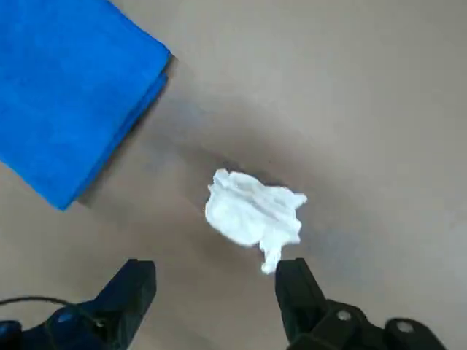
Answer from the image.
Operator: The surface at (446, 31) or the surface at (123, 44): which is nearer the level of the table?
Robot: the surface at (446, 31)
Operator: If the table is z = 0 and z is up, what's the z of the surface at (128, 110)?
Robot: 2.5 centimeters
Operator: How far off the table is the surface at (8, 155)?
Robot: 2.8 centimeters
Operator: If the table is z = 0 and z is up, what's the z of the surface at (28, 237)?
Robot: 0.0 centimeters
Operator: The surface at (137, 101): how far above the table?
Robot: 2.4 centimeters
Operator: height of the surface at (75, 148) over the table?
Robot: 2.8 centimeters
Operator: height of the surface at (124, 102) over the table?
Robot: 2.5 centimeters
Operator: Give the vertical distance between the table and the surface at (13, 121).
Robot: 2.7 centimeters
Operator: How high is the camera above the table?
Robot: 27.3 centimeters
